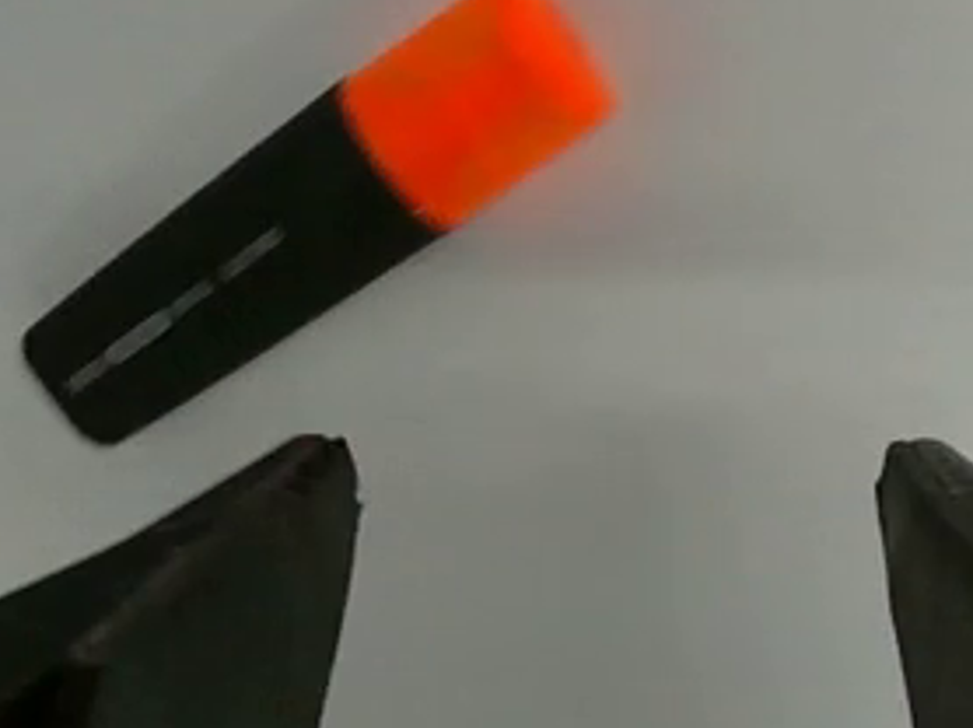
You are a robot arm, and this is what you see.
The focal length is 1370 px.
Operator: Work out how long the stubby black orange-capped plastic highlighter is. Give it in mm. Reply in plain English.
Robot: 102 mm or so.
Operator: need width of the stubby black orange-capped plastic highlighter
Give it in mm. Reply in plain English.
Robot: roughly 26 mm
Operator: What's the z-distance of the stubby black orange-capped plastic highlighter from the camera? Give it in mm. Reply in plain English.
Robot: Approximately 194 mm.
